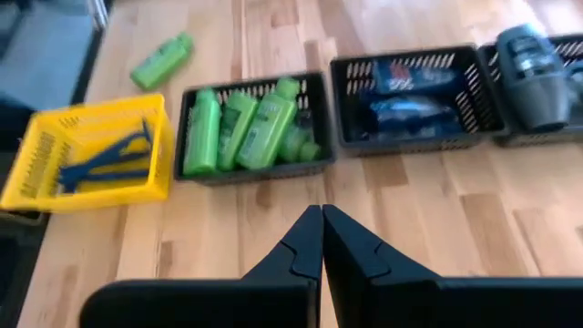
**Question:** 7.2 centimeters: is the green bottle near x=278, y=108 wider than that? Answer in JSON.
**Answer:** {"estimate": false}

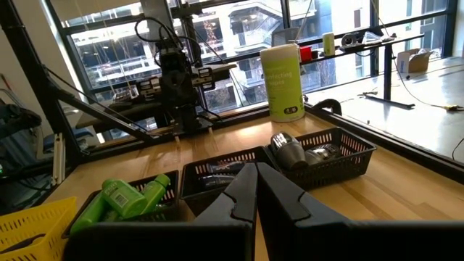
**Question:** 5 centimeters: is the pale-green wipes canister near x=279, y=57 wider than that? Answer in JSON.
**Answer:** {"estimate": true}

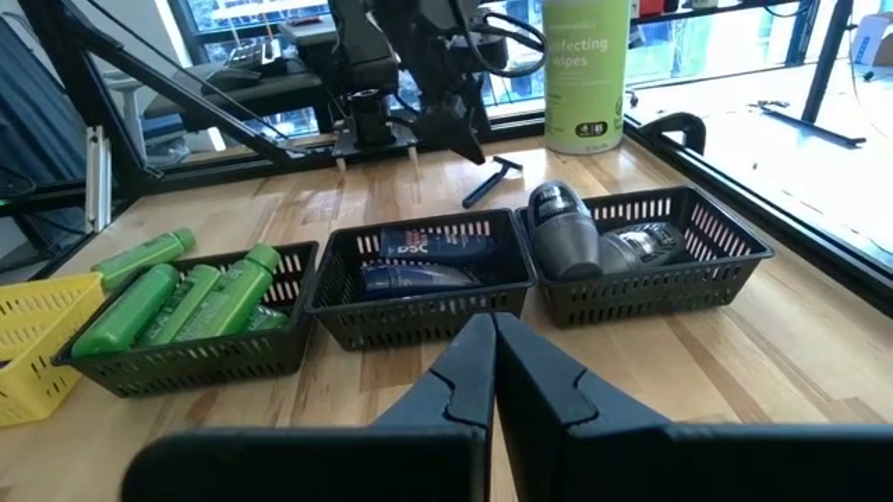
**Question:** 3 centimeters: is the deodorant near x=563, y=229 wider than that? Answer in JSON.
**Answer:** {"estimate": true}

